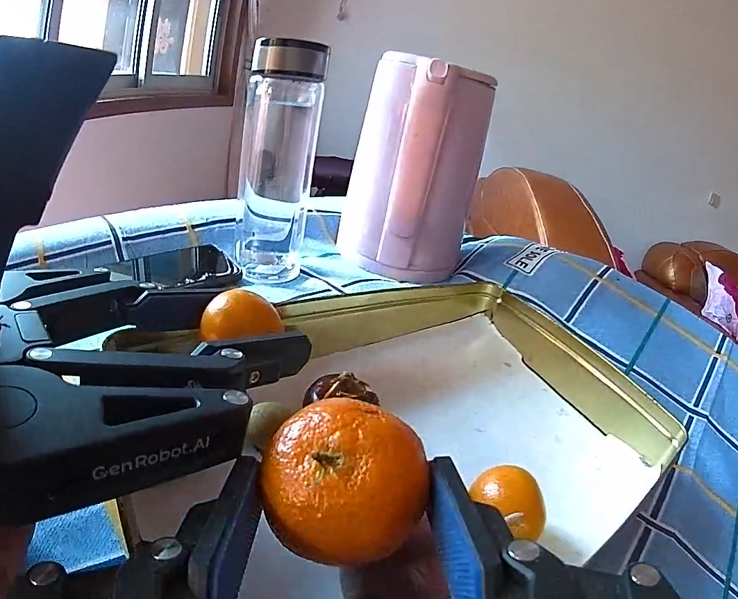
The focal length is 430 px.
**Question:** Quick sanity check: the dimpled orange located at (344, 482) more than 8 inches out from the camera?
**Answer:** no

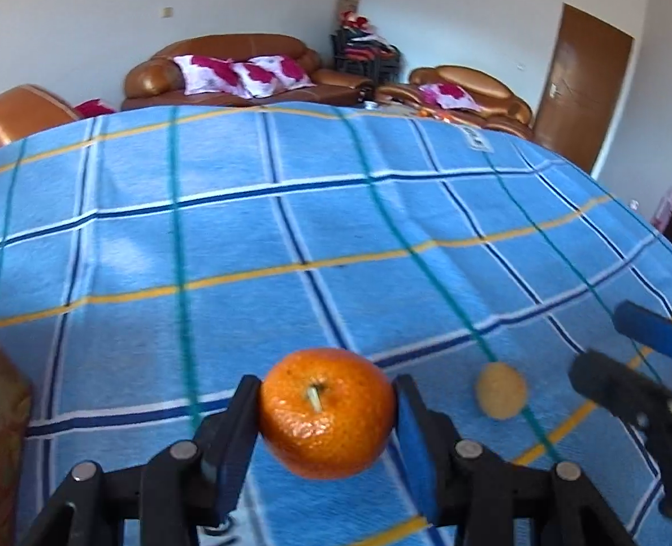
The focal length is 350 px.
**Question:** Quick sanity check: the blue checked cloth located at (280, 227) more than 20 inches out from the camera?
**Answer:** no

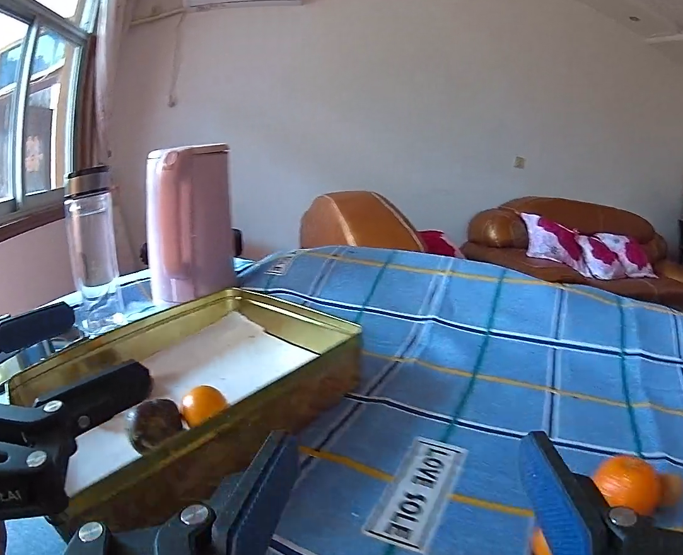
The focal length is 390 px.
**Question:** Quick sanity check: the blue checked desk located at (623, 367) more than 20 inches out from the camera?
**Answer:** no

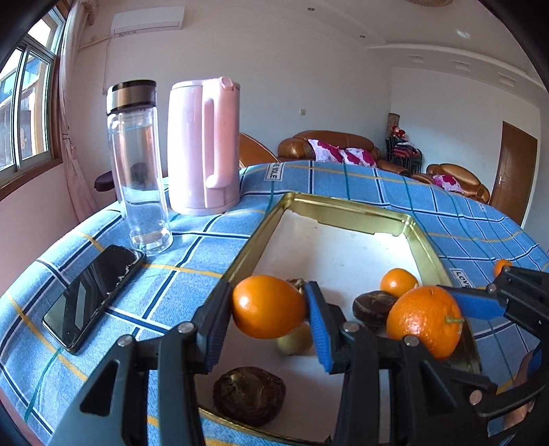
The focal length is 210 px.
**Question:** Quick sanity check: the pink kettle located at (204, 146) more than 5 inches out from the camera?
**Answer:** yes

